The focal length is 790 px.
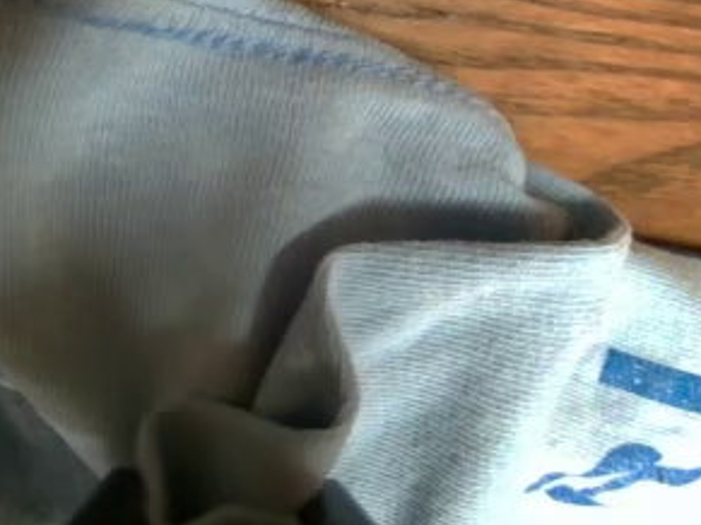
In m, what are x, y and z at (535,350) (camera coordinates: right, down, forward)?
(0.024, 0.012, 0.111)

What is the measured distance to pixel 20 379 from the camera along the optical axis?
0.098m

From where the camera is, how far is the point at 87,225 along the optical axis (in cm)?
9.5

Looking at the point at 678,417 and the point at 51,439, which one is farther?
the point at 678,417

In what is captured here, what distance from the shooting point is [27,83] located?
0.271 feet

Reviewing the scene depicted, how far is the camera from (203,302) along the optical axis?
0.103m

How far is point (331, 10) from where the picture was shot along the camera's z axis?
0.330 ft

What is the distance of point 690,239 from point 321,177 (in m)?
0.072

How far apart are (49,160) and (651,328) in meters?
0.091

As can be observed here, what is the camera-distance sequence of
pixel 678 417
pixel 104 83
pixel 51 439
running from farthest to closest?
pixel 678 417, pixel 51 439, pixel 104 83

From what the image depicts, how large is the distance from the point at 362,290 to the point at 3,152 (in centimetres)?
4.8

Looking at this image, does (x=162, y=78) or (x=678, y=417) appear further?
(x=678, y=417)

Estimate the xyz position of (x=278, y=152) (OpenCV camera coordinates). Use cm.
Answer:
(-0.9, -1.4, 9.9)

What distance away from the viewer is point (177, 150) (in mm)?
95

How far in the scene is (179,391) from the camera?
0.104 meters

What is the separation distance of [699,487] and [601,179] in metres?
0.060

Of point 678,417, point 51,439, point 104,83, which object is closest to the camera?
point 104,83

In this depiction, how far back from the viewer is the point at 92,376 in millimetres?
101

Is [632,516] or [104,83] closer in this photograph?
[104,83]

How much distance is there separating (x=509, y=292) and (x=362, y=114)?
0.031m

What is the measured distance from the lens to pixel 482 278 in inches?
4.19

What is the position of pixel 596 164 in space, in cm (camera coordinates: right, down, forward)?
(3.7, -1.5, 12.6)

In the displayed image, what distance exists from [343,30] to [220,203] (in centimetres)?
2.7
